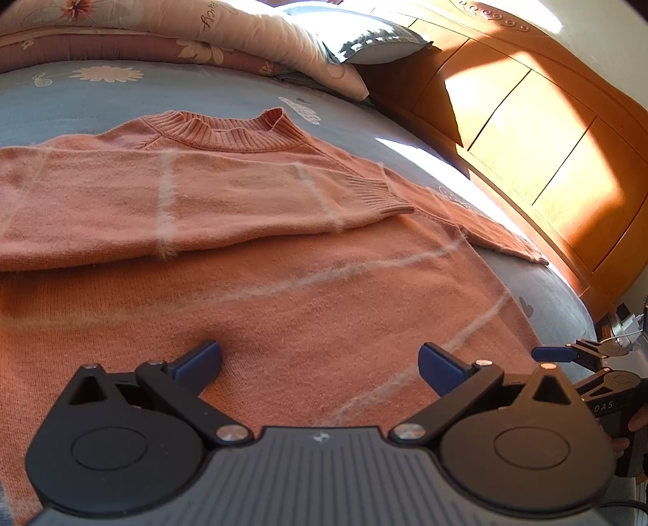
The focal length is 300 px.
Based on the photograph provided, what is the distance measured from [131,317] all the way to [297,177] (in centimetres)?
20.7

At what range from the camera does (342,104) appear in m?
0.790

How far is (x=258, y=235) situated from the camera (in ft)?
0.662

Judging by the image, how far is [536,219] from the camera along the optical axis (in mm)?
664

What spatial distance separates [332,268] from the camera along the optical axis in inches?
8.65

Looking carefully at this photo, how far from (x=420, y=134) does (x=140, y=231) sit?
951 millimetres

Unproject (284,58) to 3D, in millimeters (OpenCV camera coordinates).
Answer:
(-102, -592, 677)

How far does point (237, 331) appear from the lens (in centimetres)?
15.3

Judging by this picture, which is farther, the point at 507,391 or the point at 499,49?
the point at 499,49

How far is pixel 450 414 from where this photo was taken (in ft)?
0.213

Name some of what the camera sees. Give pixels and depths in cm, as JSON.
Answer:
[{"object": "pillow", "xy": [364, 41], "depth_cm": 71.4}, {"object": "wooden headboard", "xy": [546, 134], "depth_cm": 60.8}, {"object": "orange knit sweater", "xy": [283, 291], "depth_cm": 18.7}]

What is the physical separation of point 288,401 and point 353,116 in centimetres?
74.9

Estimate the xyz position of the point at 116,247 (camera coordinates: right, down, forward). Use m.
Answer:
(-0.110, -0.014, 0.136)

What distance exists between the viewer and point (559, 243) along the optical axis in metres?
0.624

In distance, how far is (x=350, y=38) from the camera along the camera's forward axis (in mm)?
711

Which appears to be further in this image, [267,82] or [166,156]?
[267,82]

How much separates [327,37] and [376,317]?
3.071ft

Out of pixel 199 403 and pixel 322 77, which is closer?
pixel 199 403
